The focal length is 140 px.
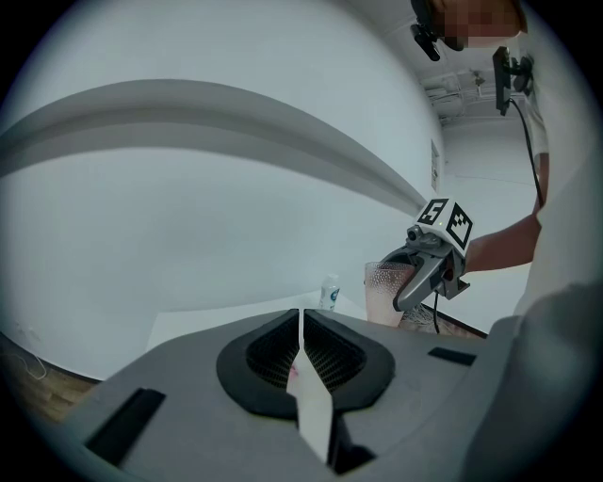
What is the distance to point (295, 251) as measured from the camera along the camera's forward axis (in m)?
0.640

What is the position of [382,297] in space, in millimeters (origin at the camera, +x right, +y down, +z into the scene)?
(111, 78, 175)

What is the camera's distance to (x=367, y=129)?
0.527 metres

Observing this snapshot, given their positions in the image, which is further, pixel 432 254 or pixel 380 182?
pixel 380 182

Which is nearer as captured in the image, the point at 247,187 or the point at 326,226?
the point at 247,187

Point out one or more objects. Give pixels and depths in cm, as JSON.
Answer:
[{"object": "cup", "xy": [386, 293], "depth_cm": 17.2}, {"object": "bottle", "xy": [329, 293], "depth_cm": 50.1}]

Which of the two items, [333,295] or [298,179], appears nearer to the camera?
[333,295]

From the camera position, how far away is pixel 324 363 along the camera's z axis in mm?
77

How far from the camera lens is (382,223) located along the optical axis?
0.963 metres

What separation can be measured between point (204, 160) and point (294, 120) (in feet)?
1.136

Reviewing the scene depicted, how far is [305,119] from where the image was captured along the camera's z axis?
1.333ft

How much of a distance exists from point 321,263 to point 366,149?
0.595m

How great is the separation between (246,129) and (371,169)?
0.710 meters

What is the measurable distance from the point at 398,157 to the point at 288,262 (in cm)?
88.3

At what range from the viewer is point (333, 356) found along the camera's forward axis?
70mm

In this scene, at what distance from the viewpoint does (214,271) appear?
0.478 meters

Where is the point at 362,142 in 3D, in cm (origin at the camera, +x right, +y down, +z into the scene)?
(25.8, -43.1, 51.9)

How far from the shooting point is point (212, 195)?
431mm
